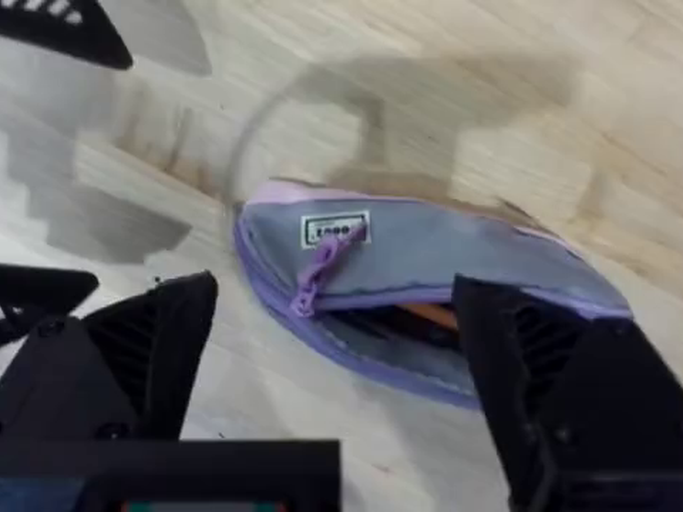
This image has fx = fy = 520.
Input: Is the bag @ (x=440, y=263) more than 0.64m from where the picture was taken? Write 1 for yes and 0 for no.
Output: 0
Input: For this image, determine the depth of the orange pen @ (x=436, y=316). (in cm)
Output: 29.0cm
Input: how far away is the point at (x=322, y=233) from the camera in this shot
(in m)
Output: 0.291m
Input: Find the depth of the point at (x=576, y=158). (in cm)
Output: 33.0cm
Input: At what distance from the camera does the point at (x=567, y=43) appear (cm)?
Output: 31.4cm
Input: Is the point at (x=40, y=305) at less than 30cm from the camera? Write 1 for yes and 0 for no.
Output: 1
